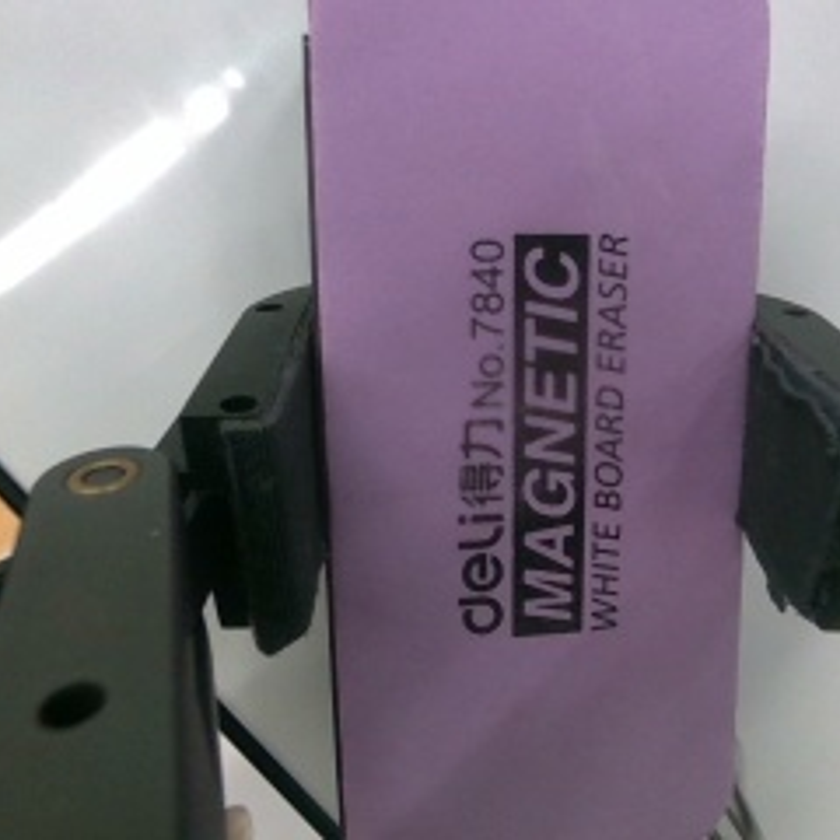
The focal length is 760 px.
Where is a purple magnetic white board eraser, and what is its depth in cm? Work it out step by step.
Position in the image: (540, 131)
Endpoints: (327, 420), (740, 420)
Size in pixels = 740 - 327 = 413 px
Real size ≈ 5.3 cm
Distance from the camera = focal length * real size / size in pixels = 760 * 5.3 / 413 = 9.8 cm
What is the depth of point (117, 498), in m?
0.072
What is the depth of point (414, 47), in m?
0.088
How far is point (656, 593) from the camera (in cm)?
9.9
